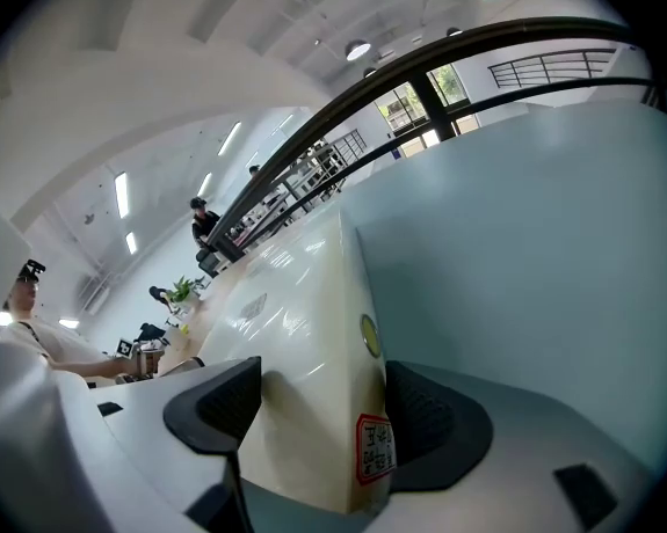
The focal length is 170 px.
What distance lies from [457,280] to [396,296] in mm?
55

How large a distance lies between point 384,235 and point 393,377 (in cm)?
19.9

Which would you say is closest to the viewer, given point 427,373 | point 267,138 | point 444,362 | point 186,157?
point 427,373

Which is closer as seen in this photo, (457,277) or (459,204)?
(457,277)

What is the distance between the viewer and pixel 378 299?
0.167 metres

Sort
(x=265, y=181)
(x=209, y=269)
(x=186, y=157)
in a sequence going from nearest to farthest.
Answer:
1. (x=265, y=181)
2. (x=209, y=269)
3. (x=186, y=157)

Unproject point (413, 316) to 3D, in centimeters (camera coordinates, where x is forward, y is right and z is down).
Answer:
(13.2, 6.5, 4.0)

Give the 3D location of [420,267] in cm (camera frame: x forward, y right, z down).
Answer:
(16.3, 8.5, 0.0)

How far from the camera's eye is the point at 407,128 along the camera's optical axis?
16.088 ft

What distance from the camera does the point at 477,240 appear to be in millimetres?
141

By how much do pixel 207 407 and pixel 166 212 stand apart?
265.40 inches

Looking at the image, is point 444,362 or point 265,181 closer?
point 444,362

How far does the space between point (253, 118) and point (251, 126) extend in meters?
0.290

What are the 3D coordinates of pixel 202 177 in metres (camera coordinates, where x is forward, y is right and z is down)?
(4.515, -4.191, -2.951)

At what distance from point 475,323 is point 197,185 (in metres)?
7.054

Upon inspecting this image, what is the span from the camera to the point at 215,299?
689mm

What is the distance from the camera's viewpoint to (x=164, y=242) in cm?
397.9

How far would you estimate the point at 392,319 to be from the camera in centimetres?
14.2

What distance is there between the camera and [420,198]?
0.251 metres

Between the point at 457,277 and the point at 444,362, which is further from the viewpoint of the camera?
the point at 457,277

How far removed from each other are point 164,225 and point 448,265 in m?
6.743

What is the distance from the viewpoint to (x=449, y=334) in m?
0.105

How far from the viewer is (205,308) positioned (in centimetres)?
69.7
